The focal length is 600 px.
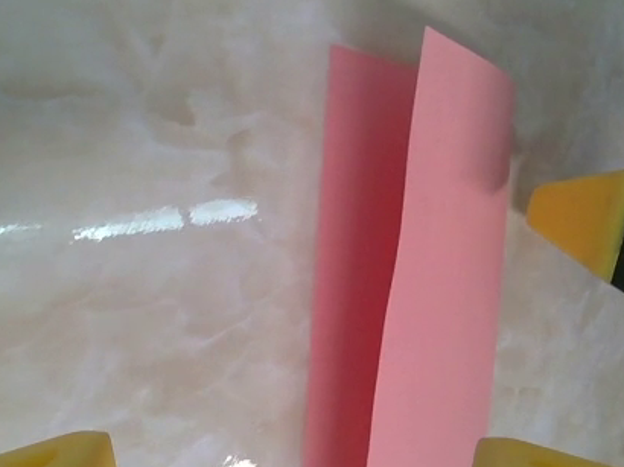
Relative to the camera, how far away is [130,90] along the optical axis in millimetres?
155

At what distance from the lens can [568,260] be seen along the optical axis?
298mm

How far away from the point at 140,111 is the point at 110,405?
0.257ft

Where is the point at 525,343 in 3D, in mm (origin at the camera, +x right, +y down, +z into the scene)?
(99, 51, 279)

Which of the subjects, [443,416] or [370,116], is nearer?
[370,116]

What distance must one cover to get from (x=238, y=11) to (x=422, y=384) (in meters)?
0.15

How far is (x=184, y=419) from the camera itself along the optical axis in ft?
0.56

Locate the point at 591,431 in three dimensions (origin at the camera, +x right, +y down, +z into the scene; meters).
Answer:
(0.151, 0.107, 0.326)

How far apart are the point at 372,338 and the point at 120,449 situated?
9.5 cm

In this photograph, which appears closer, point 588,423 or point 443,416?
point 443,416

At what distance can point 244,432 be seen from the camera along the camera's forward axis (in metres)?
0.18

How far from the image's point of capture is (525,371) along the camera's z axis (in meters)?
0.28

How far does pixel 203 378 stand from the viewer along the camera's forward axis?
0.17 meters

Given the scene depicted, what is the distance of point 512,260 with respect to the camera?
0.27 metres

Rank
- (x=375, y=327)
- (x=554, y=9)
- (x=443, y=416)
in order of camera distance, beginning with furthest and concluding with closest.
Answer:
(x=554, y=9)
(x=443, y=416)
(x=375, y=327)

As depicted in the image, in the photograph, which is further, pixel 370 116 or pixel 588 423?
pixel 588 423

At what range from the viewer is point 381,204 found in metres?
0.21

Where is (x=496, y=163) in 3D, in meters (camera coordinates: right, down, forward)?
(0.078, -0.029, 0.256)

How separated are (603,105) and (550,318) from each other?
0.374 feet

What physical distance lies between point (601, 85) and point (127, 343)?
0.27m

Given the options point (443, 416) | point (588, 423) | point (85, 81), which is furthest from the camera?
point (588, 423)

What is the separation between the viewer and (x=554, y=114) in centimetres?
28.3

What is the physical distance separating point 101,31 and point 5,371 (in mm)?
87
